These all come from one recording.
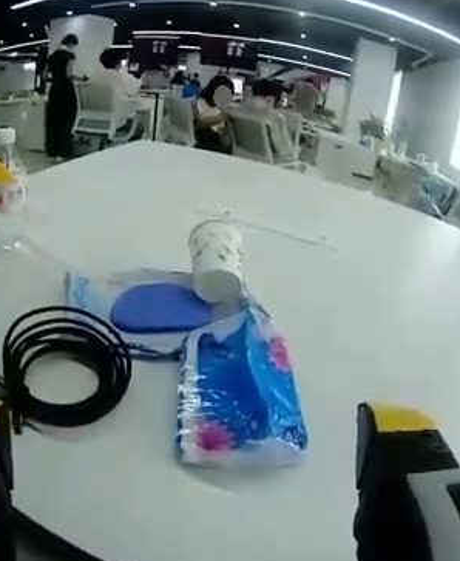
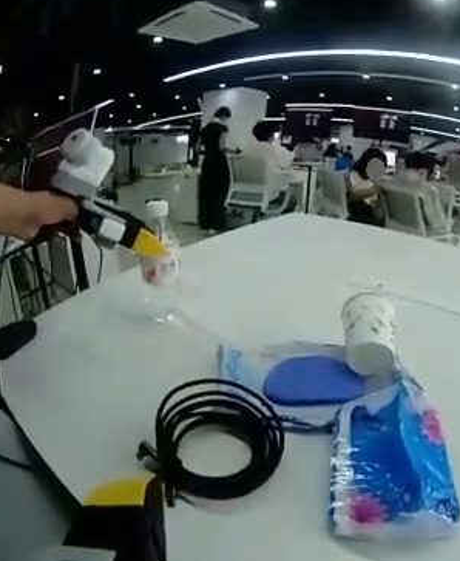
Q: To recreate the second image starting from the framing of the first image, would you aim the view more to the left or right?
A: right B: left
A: B: left
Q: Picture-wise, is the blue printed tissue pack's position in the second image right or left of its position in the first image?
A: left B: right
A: B: right
